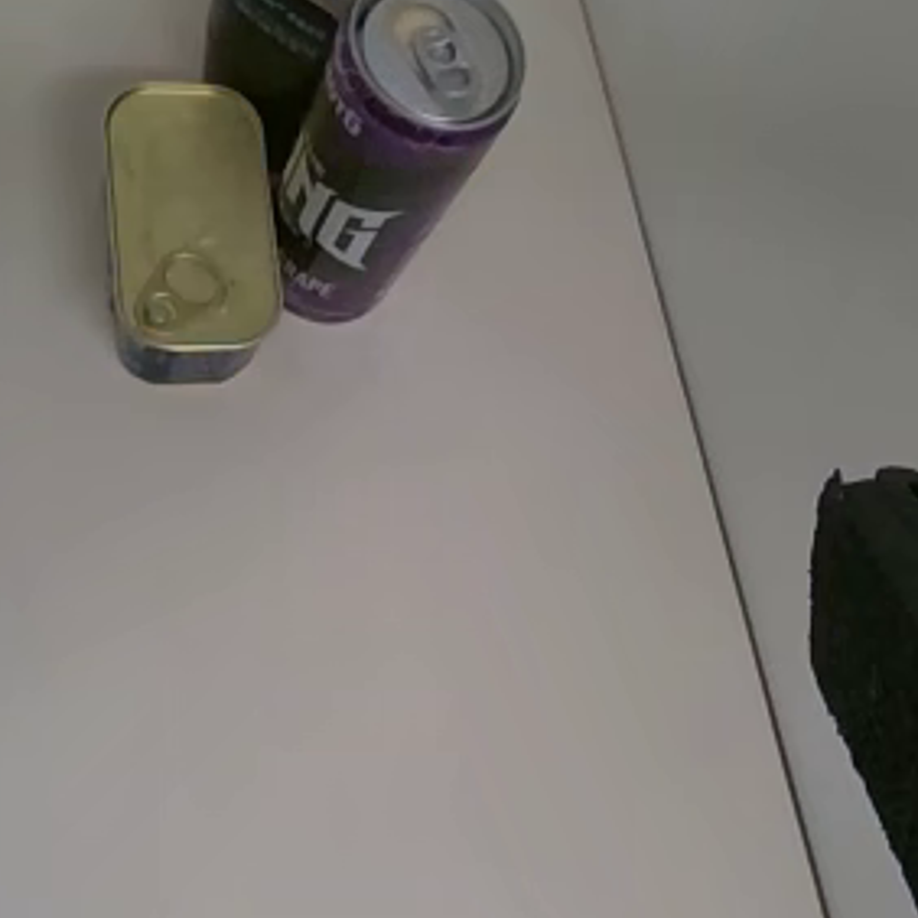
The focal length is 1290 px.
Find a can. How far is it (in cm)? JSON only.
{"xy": [415, 102], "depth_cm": 36.7}
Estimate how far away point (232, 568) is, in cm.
46.0
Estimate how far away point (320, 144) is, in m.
0.398
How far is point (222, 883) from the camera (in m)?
0.428
